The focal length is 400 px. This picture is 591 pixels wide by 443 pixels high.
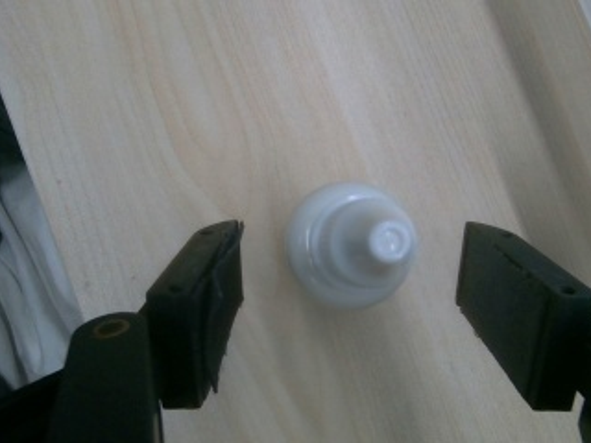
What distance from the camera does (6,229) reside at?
20.9cm

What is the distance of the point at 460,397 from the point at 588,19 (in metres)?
0.15

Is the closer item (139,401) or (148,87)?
(139,401)

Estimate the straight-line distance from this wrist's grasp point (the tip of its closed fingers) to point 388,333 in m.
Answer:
0.05

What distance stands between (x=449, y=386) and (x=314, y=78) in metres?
0.12

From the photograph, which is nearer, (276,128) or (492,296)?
(492,296)

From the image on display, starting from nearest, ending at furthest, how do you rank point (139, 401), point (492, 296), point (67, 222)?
point (139, 401) → point (492, 296) → point (67, 222)

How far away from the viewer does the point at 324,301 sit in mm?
139

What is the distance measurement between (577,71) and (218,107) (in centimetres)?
13.4

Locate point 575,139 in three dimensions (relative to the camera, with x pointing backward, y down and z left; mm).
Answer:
(-145, -31, -105)

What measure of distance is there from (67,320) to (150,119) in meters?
0.12

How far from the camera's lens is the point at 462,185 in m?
0.14

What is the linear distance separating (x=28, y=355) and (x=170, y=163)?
138 millimetres

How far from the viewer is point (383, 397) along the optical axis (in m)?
0.14

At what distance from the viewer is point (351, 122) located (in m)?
0.14

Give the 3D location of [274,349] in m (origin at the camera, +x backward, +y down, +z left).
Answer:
(-0.139, 0.044, 0.007)

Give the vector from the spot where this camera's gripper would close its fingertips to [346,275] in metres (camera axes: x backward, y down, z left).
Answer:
(-0.017, 0.009, -0.003)

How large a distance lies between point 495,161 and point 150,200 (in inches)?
4.89

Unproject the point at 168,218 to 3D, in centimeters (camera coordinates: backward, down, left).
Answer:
(-14.0, -0.1, 4.3)

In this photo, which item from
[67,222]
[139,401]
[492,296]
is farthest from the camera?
[67,222]

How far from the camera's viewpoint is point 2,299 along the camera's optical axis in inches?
8.11

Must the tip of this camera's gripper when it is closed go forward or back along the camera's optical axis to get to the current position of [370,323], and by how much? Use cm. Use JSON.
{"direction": "forward", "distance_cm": 2.8}

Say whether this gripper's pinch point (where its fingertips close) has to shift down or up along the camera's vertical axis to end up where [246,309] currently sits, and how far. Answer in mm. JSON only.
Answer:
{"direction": "down", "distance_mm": 22}

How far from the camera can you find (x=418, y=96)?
0.14m

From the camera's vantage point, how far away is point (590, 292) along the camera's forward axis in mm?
65

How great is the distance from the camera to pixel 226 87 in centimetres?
14.2
